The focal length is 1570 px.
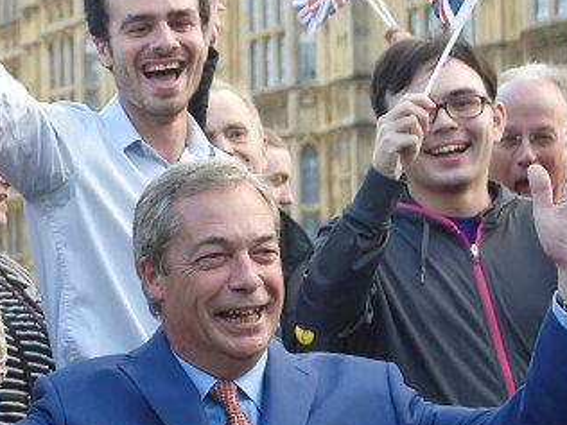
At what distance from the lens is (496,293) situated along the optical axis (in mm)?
3874

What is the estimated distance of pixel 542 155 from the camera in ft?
15.6

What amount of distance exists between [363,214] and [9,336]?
1358mm

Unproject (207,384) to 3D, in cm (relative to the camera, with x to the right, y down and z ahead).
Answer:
(-14, 32, 295)

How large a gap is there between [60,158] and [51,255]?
0.79ft

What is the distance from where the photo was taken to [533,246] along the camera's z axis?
3993 mm

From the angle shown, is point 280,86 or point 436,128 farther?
point 280,86

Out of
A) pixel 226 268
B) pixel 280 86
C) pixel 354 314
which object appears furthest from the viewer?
pixel 280 86

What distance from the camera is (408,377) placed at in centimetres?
378

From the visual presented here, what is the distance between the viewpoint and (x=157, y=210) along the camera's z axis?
293 cm

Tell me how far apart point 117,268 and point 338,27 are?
698 inches

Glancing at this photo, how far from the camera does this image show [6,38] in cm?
3084

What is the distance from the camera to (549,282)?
12.9ft

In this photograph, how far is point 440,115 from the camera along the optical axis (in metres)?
4.06

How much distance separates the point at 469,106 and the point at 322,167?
57.4 ft

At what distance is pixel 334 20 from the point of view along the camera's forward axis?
69.8ft

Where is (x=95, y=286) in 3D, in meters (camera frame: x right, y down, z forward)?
(-0.46, 0.18, 3.84)

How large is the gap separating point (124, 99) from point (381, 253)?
0.81 m

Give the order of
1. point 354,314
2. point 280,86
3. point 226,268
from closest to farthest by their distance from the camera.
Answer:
point 226,268, point 354,314, point 280,86

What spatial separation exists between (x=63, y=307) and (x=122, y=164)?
40cm

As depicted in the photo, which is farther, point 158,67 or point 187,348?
point 158,67

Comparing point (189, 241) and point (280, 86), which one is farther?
point (280, 86)

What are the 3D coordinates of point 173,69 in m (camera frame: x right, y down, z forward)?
(-0.27, -0.36, 3.90)
